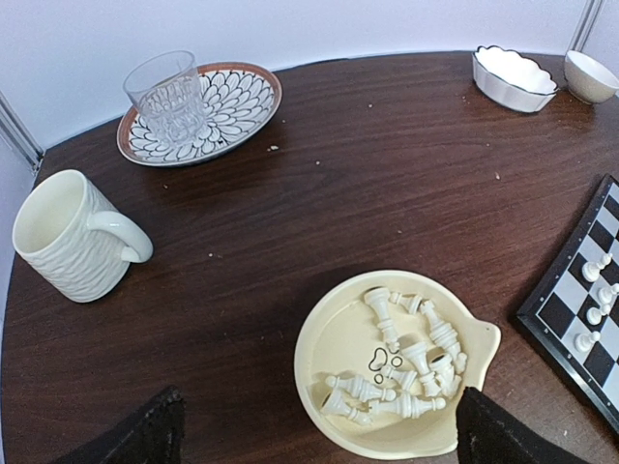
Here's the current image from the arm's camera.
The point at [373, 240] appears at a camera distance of 28 centimeters.
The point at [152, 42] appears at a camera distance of 36 centimeters.
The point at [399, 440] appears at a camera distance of 19 centimeters.
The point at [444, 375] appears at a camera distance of 20 centimeters.
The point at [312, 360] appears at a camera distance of 22 centimeters.
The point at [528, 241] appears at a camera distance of 28 centimeters.
